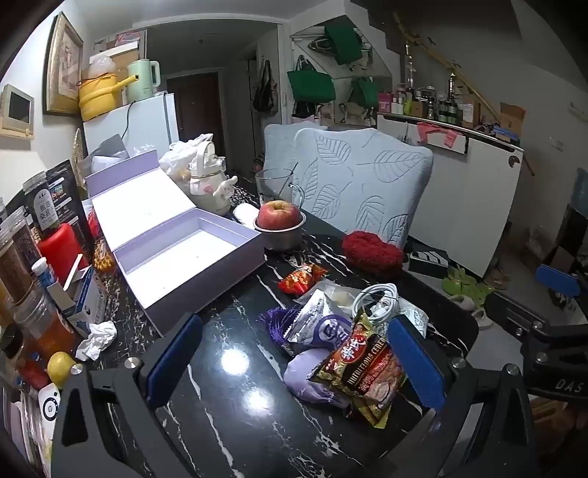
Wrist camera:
i need the depth for point (197, 86)
Report lengths in centimetres. Format: JSON
=> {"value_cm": 280.0}
Tell me how far into the scene point (450, 179) sits, measured from the camera. Report lengths in centimetres. Format: JSON
=> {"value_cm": 118.3}
How far back from the lens is point (452, 291), in centimetres? Format: JSON
=> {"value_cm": 116.8}
How far is point (218, 176) located from point (439, 107), in centimetres? Format: JSON
=> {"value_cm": 154.2}
